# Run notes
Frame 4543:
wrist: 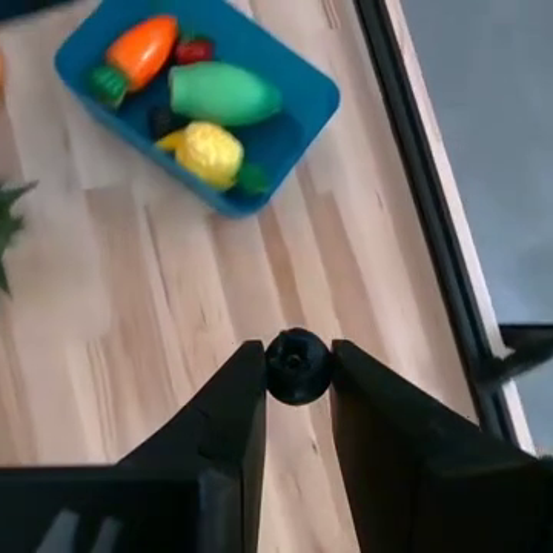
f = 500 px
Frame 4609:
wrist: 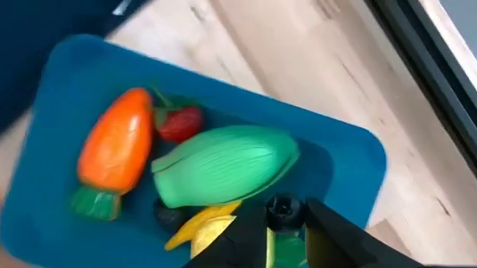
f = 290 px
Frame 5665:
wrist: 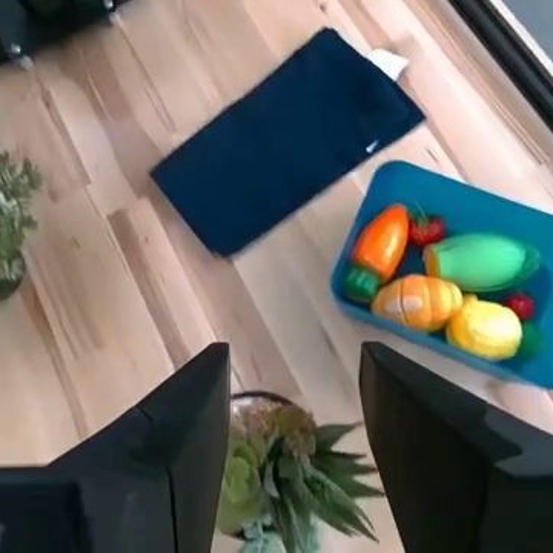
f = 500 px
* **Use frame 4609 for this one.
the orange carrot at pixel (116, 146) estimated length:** 9.0 cm.
